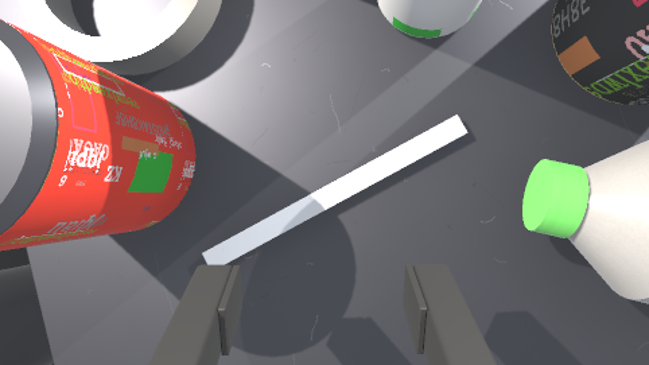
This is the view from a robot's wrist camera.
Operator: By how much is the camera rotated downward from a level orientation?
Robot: 84 deg
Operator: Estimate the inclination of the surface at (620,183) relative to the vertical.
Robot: 44 deg
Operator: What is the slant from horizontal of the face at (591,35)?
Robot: 90 deg
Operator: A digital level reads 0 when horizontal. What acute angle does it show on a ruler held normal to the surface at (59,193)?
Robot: 0 deg
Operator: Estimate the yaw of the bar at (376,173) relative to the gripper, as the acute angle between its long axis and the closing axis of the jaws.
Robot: 28 deg
